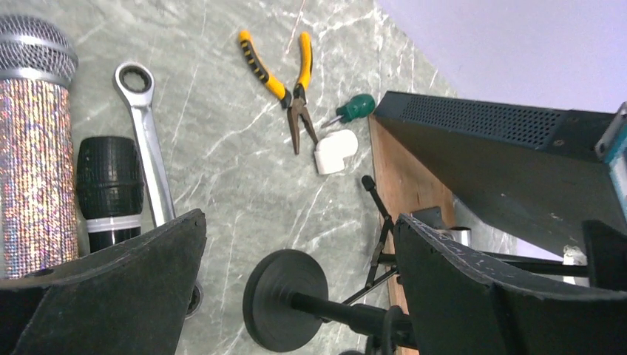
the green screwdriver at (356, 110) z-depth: 44.8cm.
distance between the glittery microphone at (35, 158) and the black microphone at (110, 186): 4.6cm.
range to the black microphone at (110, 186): 23.2cm.
